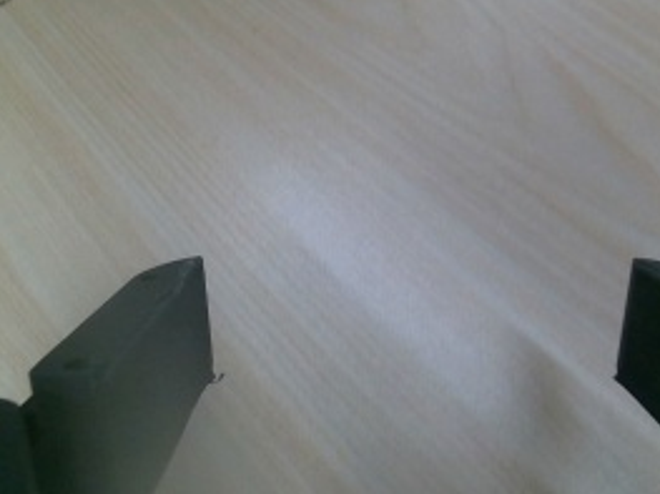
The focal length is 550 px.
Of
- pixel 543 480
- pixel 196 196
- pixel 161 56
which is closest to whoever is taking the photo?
pixel 543 480

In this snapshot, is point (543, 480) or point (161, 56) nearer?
point (543, 480)

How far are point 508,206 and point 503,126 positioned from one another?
1.00 inches

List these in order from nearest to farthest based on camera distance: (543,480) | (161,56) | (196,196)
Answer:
(543,480), (196,196), (161,56)

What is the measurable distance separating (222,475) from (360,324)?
0.045m

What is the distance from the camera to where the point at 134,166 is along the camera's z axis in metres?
0.153

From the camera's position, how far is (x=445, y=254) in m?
0.136

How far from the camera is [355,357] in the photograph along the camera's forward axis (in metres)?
0.127

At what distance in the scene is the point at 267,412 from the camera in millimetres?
124

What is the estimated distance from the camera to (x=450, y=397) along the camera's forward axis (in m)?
0.122

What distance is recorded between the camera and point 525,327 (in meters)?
0.127

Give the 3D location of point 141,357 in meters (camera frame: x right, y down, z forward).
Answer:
(-0.026, 0.015, 0.077)

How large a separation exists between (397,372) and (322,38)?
10.3 centimetres

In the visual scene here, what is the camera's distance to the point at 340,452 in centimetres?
11.9

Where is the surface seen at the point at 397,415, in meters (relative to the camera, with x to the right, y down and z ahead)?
(0.015, 0.038, 0.121)

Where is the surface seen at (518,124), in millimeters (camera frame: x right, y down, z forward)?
(53, -34, 150)

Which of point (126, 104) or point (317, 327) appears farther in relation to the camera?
point (126, 104)

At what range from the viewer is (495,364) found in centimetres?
12.4

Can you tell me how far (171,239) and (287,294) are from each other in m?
0.034

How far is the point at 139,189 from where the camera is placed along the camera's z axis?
0.150 metres

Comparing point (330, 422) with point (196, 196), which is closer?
point (330, 422)

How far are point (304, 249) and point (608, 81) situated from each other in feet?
0.331

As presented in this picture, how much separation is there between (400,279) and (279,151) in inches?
1.94
